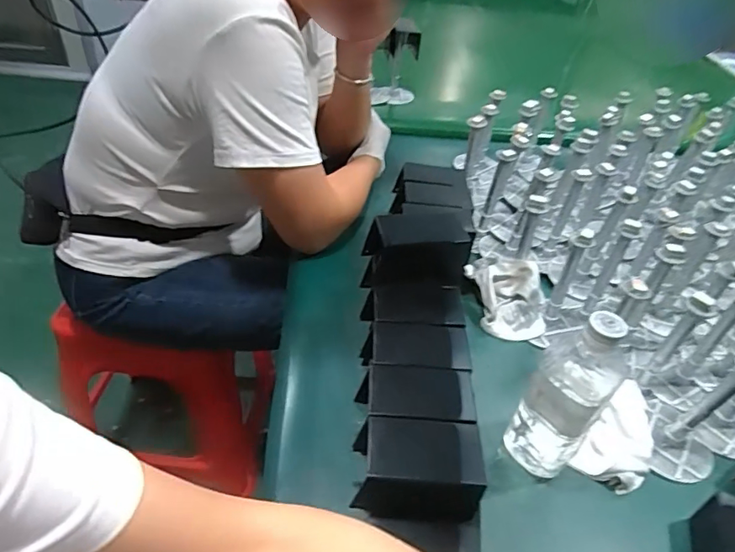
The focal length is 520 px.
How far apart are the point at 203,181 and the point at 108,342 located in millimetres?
406

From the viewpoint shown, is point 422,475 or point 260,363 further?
point 260,363

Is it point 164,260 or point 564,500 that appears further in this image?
point 164,260

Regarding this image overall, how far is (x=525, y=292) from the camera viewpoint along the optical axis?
67.6cm

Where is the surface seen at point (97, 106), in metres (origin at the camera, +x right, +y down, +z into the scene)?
(-0.369, -0.231, 0.703)

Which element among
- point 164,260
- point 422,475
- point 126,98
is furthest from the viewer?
point 164,260

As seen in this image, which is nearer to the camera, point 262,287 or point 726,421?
point 726,421

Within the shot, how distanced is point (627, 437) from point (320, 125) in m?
0.710

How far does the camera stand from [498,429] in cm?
56.6

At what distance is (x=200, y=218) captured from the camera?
77.6 centimetres

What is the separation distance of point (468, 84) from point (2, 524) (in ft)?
9.005

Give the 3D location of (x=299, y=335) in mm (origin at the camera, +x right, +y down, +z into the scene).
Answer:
(-85, 75, 651)

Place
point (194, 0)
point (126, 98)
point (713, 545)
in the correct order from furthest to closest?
point (126, 98) → point (194, 0) → point (713, 545)

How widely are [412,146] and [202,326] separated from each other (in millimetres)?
613

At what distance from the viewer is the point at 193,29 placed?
597 mm

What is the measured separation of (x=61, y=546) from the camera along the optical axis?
0.798ft

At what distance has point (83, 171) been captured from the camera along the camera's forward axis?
74.2 cm

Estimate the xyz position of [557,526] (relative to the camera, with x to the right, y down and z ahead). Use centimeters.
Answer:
(18.2, 24.0, 49.4)

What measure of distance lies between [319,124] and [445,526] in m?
0.739

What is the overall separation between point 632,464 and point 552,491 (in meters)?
0.100

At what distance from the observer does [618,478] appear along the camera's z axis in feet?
1.722

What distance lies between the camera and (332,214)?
76.1cm

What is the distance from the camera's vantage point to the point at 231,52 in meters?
0.581
